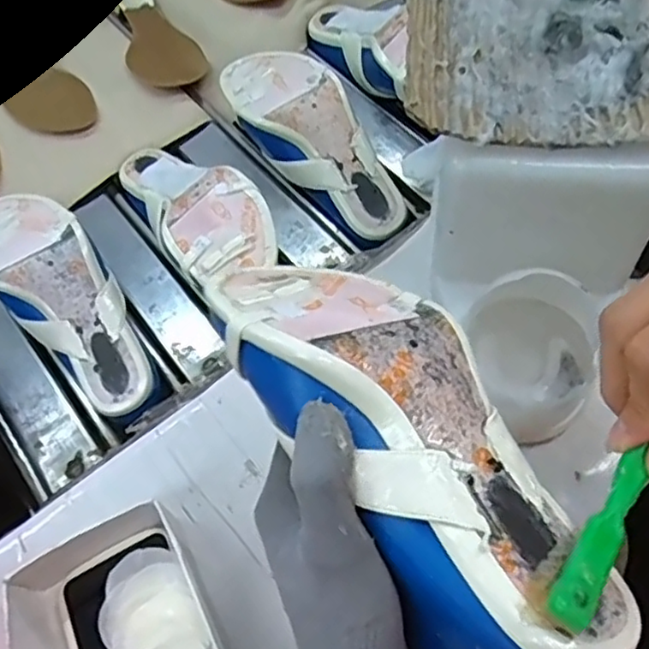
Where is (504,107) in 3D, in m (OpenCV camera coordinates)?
(0.103, -0.124, 0.375)

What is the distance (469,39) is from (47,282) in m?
0.36

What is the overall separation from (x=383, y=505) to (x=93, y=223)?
46.9cm

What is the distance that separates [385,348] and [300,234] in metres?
0.34

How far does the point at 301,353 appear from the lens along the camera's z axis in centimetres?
26.1

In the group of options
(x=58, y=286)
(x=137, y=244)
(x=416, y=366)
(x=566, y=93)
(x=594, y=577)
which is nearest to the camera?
(x=594, y=577)

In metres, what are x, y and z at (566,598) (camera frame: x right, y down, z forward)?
(0.076, 0.086, 0.206)

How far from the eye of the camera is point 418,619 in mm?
263

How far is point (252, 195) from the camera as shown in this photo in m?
0.54

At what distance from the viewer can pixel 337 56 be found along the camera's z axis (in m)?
0.69

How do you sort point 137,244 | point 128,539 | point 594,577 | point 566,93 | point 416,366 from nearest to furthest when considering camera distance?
point 594,577 → point 416,366 → point 566,93 → point 128,539 → point 137,244

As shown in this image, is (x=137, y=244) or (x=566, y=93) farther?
(x=137, y=244)

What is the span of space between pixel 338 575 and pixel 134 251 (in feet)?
1.41

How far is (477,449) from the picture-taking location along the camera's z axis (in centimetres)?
25.8

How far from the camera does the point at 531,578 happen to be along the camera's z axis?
0.22 m

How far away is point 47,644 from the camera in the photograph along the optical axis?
1.323 ft

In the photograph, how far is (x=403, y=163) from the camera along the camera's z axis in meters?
0.60

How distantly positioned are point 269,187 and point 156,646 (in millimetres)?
400

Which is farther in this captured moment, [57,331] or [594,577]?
[57,331]

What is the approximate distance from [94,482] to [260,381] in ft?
0.82

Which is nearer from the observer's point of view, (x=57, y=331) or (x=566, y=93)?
(x=566, y=93)

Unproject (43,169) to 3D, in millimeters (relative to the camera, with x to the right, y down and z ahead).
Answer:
(-283, -156, 657)

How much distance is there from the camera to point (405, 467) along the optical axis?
0.828 feet
